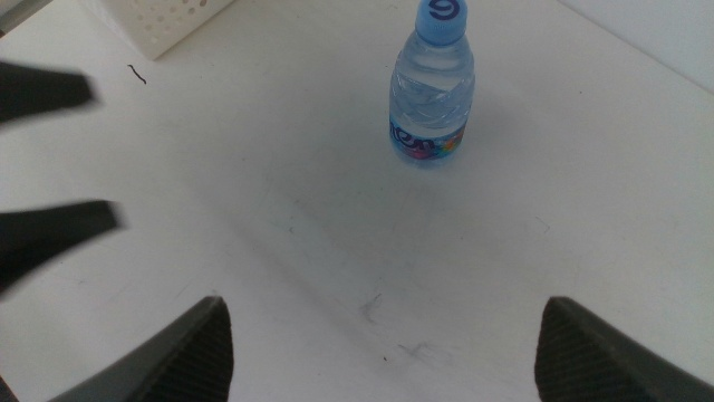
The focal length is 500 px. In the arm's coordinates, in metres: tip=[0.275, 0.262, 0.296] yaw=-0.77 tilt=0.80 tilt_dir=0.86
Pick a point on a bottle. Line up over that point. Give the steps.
Bottle: at (431, 83)
Going straight down, the gripper lands: below the picture
Error right in the picture ≈ 0.033 m
Error up in the picture ≈ 0.194 m
Picture right, in the arm's axes = (cos(yaw), sin(yaw)) = (cos(-0.77), sin(-0.77)) = (0.718, -0.696)
Picture up, in the arm's axes = (-sin(yaw), cos(yaw)) = (0.696, 0.718)
Move = error right · picture right + error up · picture up = 0.033 · (0.718, -0.696) + 0.194 · (0.696, 0.718) = (0.159, 0.116) m
New position = tip + move = (0.275, 0.262) + (0.159, 0.116) = (0.434, 0.378) m
Distance to move = √(0.159² + 0.116²) = 0.197 m
Lined up before the move (within 0.02 m)? 0.197 ≥ 0.02, so no
